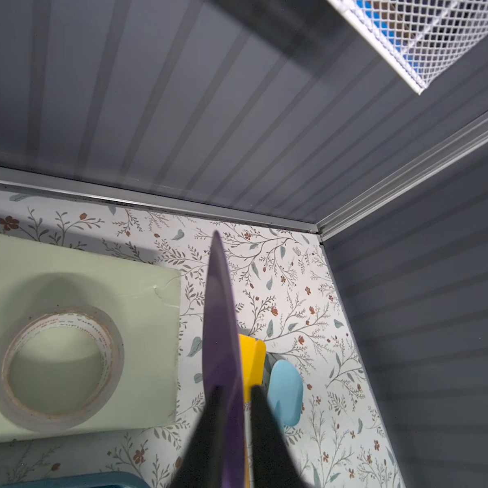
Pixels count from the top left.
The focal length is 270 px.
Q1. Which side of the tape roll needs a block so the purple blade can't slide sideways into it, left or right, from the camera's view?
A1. Right

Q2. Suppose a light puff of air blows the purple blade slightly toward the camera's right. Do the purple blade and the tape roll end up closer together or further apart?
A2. Further apart

